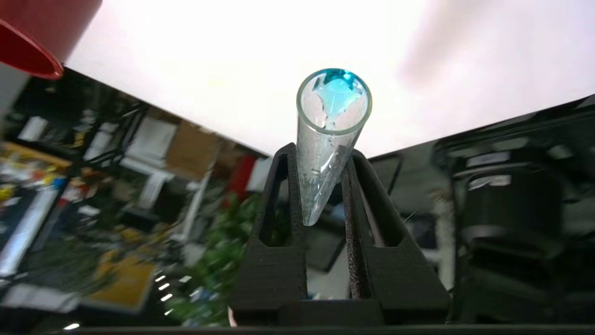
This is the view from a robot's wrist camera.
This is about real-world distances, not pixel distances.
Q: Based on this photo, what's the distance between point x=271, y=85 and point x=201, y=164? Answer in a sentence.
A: It's about 225.6 centimeters.
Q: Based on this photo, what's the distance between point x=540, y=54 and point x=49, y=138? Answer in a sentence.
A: It's about 230.7 centimeters.
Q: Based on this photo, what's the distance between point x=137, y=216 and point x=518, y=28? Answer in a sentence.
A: It's about 291.7 centimeters.
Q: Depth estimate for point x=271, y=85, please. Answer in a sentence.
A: It's roughly 31.1 centimeters from the lens.
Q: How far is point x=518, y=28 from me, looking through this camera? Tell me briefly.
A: Roughly 17.5 centimeters.
